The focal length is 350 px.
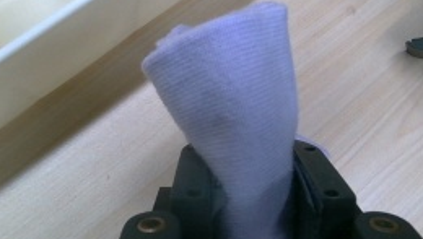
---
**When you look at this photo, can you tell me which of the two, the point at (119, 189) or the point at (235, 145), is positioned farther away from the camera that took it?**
point at (119, 189)

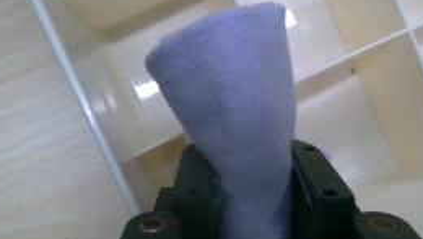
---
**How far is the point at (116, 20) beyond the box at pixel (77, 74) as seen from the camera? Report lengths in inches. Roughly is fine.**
3

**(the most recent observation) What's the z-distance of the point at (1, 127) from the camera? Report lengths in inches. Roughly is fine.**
7

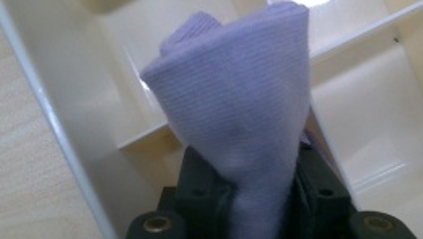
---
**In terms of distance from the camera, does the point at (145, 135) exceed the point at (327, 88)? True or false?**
False.

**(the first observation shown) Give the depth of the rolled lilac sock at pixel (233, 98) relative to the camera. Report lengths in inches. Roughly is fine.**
3

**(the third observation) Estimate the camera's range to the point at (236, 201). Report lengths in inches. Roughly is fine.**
3

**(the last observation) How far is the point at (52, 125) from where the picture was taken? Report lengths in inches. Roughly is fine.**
3

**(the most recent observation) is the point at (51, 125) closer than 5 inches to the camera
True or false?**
True.

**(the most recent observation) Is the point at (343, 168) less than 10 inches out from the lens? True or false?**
True.

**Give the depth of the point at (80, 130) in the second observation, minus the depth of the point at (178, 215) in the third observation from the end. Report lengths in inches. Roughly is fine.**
4

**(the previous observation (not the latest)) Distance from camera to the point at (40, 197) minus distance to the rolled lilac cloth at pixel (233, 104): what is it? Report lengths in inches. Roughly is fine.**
4

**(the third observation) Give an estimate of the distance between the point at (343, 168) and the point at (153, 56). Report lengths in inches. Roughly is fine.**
4

